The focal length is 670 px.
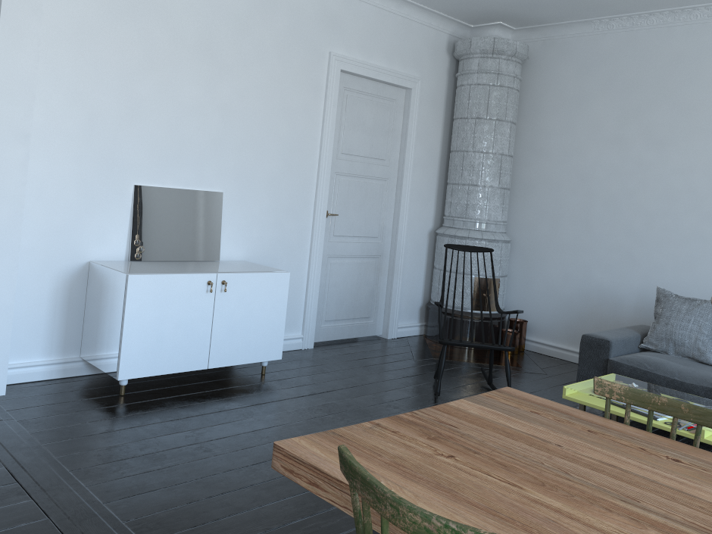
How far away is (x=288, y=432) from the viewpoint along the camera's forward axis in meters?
3.75

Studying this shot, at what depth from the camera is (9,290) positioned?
12.3ft

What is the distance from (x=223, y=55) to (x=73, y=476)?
2.97 meters

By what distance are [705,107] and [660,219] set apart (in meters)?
0.96

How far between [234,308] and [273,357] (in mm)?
506

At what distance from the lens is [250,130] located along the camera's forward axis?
4941 millimetres

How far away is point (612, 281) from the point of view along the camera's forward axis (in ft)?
19.4

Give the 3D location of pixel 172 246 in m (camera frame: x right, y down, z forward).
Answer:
(-1.27, -0.14, 4.60)

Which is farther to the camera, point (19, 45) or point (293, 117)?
point (293, 117)

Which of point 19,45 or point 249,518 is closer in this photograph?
point 249,518

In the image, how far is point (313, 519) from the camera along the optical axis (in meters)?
2.83

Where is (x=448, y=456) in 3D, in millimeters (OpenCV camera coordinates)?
(225, 456, 1693)

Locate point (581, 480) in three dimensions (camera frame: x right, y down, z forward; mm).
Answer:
(524, 492, 1636)

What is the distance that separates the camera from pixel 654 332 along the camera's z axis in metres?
4.99

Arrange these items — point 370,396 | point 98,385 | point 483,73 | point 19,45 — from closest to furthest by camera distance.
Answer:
point 19,45 < point 98,385 < point 370,396 < point 483,73

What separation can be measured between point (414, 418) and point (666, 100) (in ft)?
15.4

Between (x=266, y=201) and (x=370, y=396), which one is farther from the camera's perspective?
(x=266, y=201)

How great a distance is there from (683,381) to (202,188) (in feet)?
11.3

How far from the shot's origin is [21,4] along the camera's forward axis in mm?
3516

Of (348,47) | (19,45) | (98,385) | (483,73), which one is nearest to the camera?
(19,45)

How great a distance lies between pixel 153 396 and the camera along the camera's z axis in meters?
4.09

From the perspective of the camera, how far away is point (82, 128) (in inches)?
160

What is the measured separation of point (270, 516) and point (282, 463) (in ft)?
4.32
